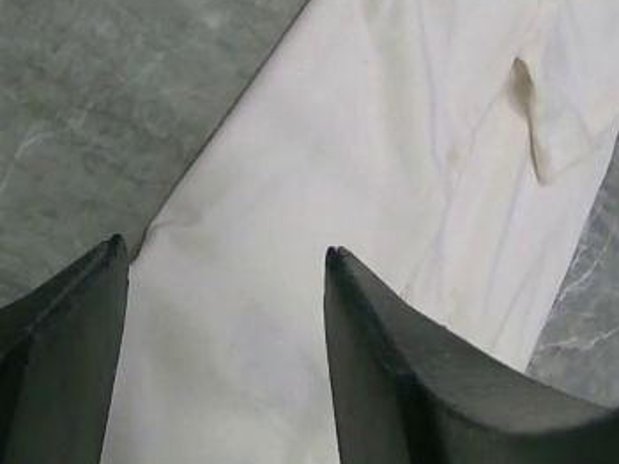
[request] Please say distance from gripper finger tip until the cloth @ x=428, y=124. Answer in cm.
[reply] 21.2
